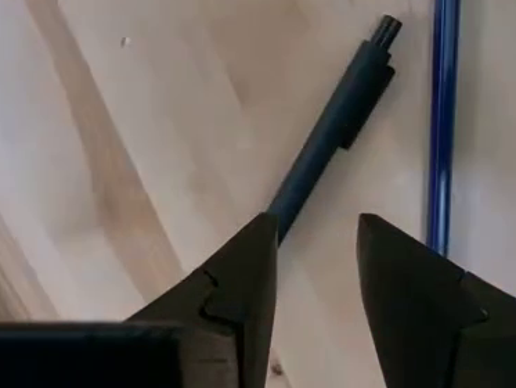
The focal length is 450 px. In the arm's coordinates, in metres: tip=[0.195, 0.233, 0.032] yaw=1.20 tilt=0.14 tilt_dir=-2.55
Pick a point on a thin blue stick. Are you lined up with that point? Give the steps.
Thin blue stick: at (443, 69)
Spot straight below the gripper: (328, 184)
Error right in the picture ≈ 0.034 m
Error up in the picture ≈ 0.037 m
Picture right, in the arm's axes = (cos(yaw), sin(yaw)) = (cos(1.20), sin(1.20)) = (0.362, 0.932)
Picture up, in the arm's axes = (-sin(yaw), cos(yaw)) = (-0.932, 0.362)
Move = error right × picture right + error up × picture up = 0.034 × (0.362, 0.932) + 0.037 × (-0.932, 0.362) = (-0.022, 0.045) m
Target = tip + move = (0.195, 0.233) + (-0.022, 0.045) = (0.173, 0.278) m
Distance to move = √((-0.022)² + 0.045²) = 0.050 m
Lined up (within 0.02 m)? 0.050 ≥ 0.02, so no
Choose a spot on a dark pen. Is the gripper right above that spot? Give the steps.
Dark pen: at (341, 124)
Spot straight below the gripper: (328, 184)
Error right in the picture ≈ 0.004 m
Error up in the picture ≈ 0.021 m
Picture right, in the arm's axes = (cos(yaw), sin(yaw)) = (cos(1.20), sin(1.20)) = (0.362, 0.932)
Picture up, in the arm's axes = (-sin(yaw), cos(yaw)) = (-0.932, 0.362)
Move = error right × picture right + error up × picture up = 0.004 × (0.362, 0.932) + 0.021 × (-0.932, 0.362) = (-0.018, 0.011) m
Target = tip + move = (0.195, 0.233) + (-0.018, 0.011) = (0.177, 0.244) m
Distance to move = √((-0.018)² + 0.011²) = 0.021 m
Lined up (within 0.02 m)? 0.021 ≥ 0.02, so no
